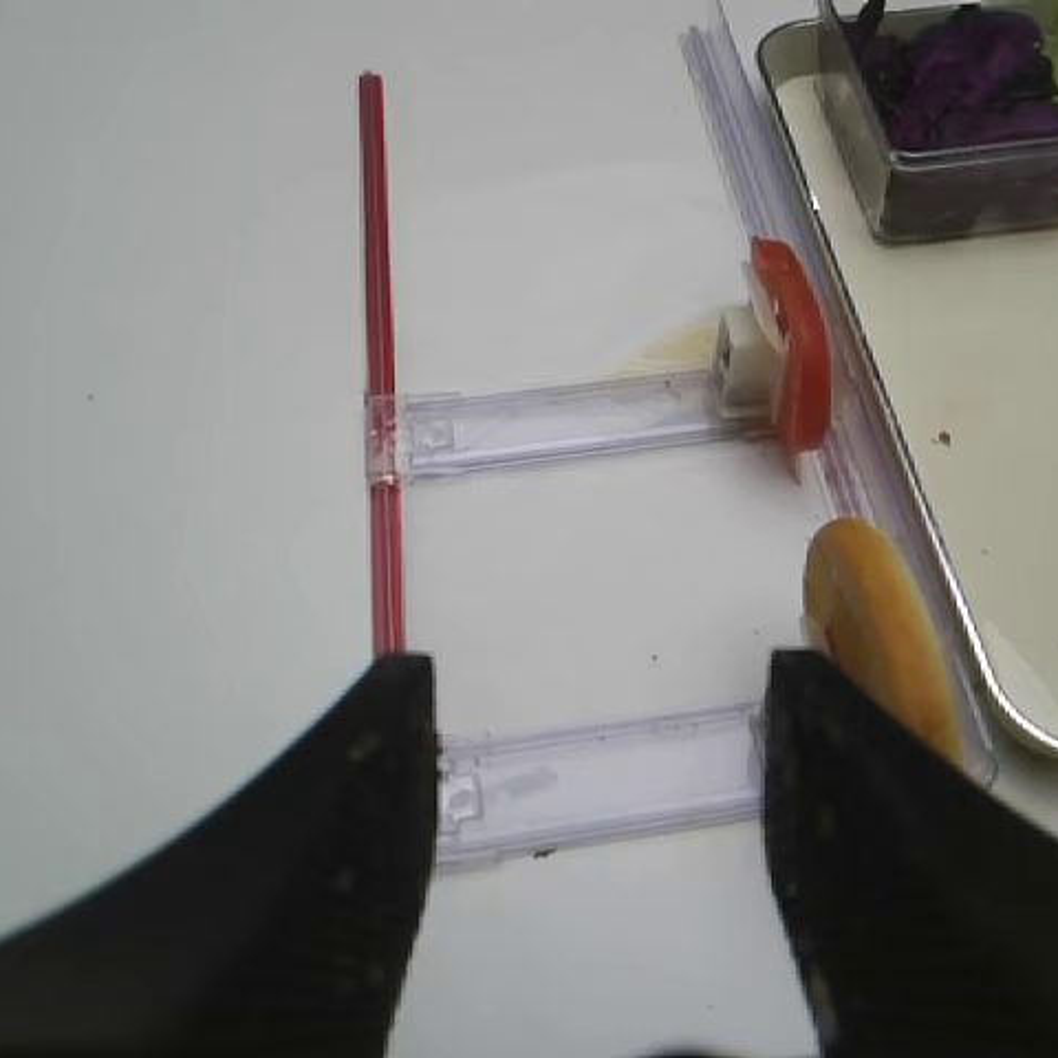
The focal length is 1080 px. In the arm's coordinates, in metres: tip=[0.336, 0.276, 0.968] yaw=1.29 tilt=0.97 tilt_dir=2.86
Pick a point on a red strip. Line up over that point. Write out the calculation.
Red strip: at (384, 494)
Where the gripper would land: (593, 1019)
Error right in the image ~ -0.076 m
Error up in the image ~ 0.174 m
Image right, in the arm's axes = (cos(yaw), sin(yaw)) = (cos(1.29), sin(1.29)) = (0.277, 0.961)
Image up, in the arm's axes = (-sin(yaw), cos(yaw)) = (-0.961, 0.277)
Move = error right * image right + error up * image up = -0.076 * (0.277, 0.961) + 0.174 * (-0.961, 0.277) = (-0.188, -0.025) m
Target = tip + move = (0.336, 0.276) + (-0.188, -0.025) = (0.148, 0.251) m
Distance to move = sqrt((-0.188)**2 + (-0.025)**2) = 0.190 m
Lined up before moving (within 0.02 m)? 0.190 >= 0.02, so no
